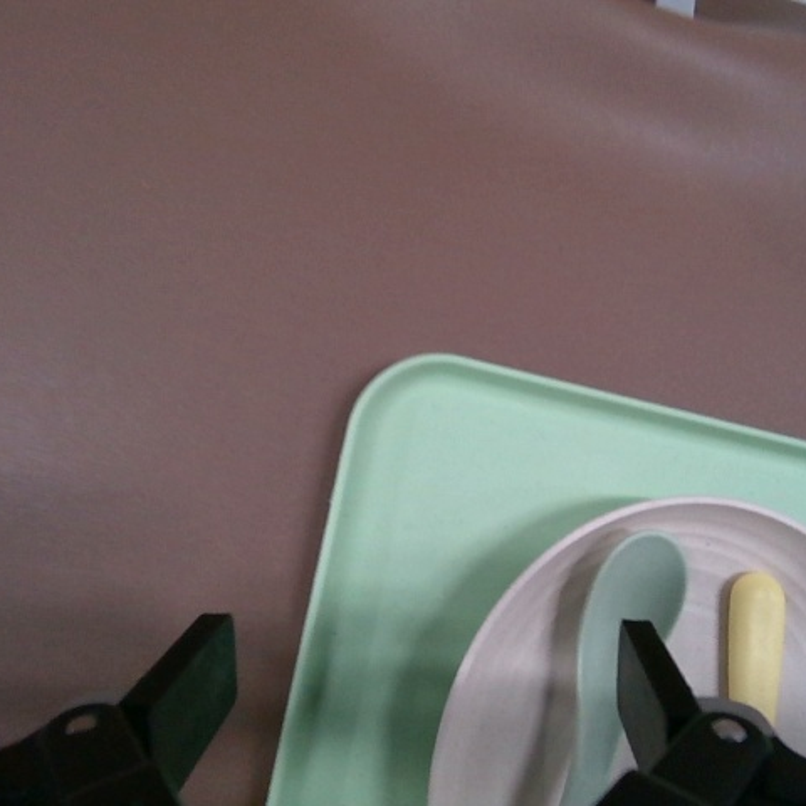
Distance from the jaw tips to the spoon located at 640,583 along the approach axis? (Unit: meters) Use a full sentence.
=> Only counting the approach direction, the spoon located at 640,583 is forward of the fingertip plane by 0.066 m.
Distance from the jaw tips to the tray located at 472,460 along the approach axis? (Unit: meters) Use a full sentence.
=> Only counting the approach direction, the tray located at 472,460 is forward of the fingertip plane by 0.085 m.
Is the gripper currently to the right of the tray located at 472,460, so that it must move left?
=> no
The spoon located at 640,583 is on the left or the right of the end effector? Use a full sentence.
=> Relative to the end effector, the spoon located at 640,583 falls on the right.
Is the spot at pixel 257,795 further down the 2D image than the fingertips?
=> Yes.
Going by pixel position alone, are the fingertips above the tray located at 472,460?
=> No.
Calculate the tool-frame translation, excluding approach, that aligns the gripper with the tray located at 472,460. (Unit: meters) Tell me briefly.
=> The gripper should go 0.012 m right and 0.036 m up.
